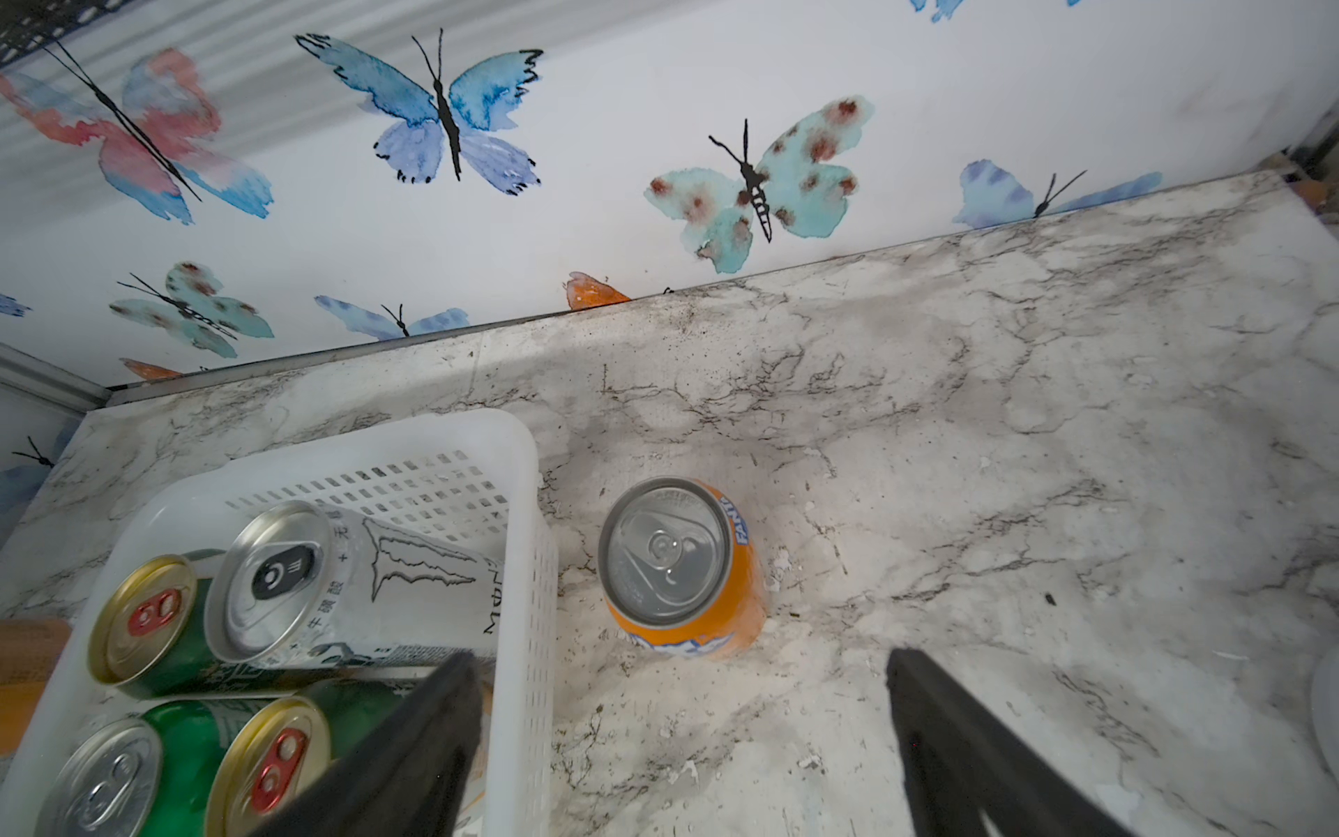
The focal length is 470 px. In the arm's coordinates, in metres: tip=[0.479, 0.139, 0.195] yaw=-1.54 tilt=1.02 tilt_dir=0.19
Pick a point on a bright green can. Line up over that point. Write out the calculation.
Bright green can: at (137, 780)
Spot straight below the gripper: (757, 704)
Error right in the picture ~ -0.237 m
Error up in the picture ~ -0.029 m
Picture right, in the arm's axes = (cos(yaw), sin(yaw)) = (cos(-1.54), sin(-1.54)) = (0.031, -1.000)
Picture up, in the arm's axes = (-sin(yaw), cos(yaw)) = (1.000, 0.031)
Move = error right * picture right + error up * picture up = -0.237 * (0.031, -1.000) + (-0.029) * (1.000, 0.031) = (-0.036, 0.236) m
Goal = tip + move = (0.479, 0.139) + (-0.036, 0.236) = (0.443, 0.375) m
Distance to move = sqrt((-0.036)**2 + 0.236**2) = 0.239 m
Already lined up (within 0.02 m)? 0.239 >= 0.02, so no
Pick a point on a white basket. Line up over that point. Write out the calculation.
White basket: at (443, 475)
Spot straight below the gripper: (757, 704)
Error right in the picture ~ -0.163 m
Error up in the picture ~ 0.104 m
Picture right, in the arm's axes = (cos(yaw), sin(yaw)) = (cos(-1.54), sin(-1.54)) = (0.031, -1.000)
Picture up, in the arm's axes = (-sin(yaw), cos(yaw)) = (1.000, 0.031)
Move = error right * picture right + error up * picture up = -0.163 * (0.031, -1.000) + 0.104 * (1.000, 0.031) = (0.099, 0.166) m
Goal = tip + move = (0.479, 0.139) + (0.099, 0.166) = (0.578, 0.305) m
Distance to move = sqrt(0.099**2 + 0.166**2) = 0.193 m
Already lined up (within 0.02 m)? 0.193 >= 0.02, so no
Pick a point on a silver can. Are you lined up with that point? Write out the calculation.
Silver can: at (332, 588)
Spot straight below the gripper: (757, 704)
Error right in the picture ~ -0.137 m
Error up in the picture ~ 0.030 m
Picture right, in the arm's axes = (cos(yaw), sin(yaw)) = (cos(-1.54), sin(-1.54)) = (0.031, -1.000)
Picture up, in the arm's axes = (-sin(yaw), cos(yaw)) = (1.000, 0.031)
Move = error right * picture right + error up * picture up = -0.137 * (0.031, -1.000) + 0.030 * (1.000, 0.031) = (0.026, 0.138) m
Goal = tip + move = (0.479, 0.139) + (0.026, 0.138) = (0.505, 0.277) m
Distance to move = sqrt(0.026**2 + 0.138**2) = 0.140 m
Lined up (within 0.02 m)? 0.140 >= 0.02, so no
